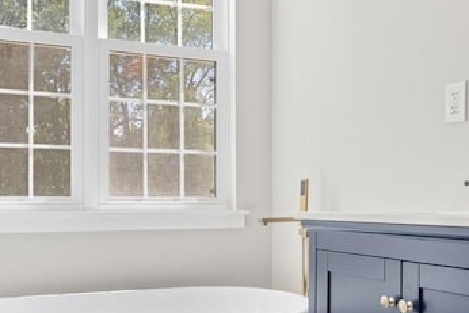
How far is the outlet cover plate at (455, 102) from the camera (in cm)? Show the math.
Edges: (455, 82), (455, 123)
Actual size ≈ 13.9 cm
Size in pixels = 123 - 82 = 41 px
Focal length ≈ 580 px
Distance from the camera = focal length * actual size / size in pixels = 580 * 13.9 / 41 = 196.6 cm
